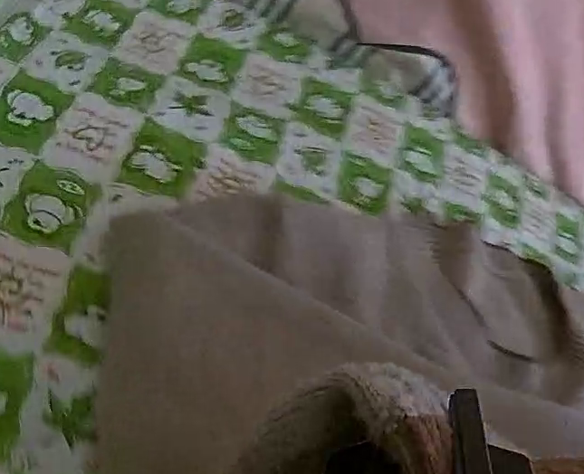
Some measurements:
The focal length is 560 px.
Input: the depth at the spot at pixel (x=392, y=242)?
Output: approximately 31.4 cm
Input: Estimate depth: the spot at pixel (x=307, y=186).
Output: approximately 33.7 cm
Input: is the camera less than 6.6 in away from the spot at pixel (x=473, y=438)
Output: yes
